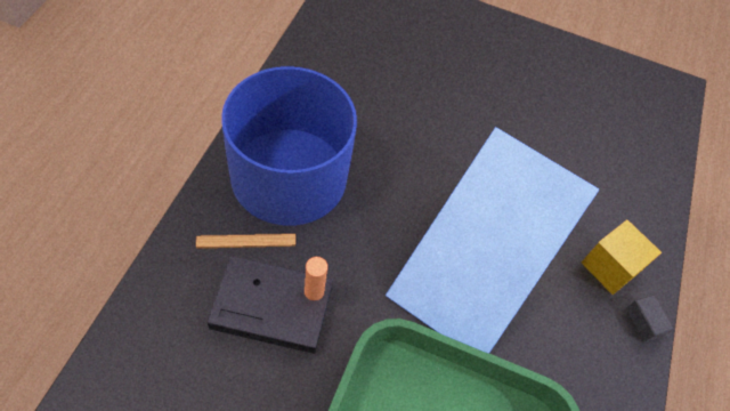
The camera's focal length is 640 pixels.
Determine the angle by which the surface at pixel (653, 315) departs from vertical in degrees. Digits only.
89
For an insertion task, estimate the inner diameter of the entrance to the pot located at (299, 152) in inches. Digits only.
5
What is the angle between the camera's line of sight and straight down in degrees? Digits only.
32
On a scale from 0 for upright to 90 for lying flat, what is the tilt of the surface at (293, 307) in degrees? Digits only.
90
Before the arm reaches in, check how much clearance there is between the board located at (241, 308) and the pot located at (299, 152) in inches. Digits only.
2
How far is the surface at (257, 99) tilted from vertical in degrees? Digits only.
0
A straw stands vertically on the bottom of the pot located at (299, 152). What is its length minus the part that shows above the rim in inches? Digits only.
4
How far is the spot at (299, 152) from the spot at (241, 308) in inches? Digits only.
8
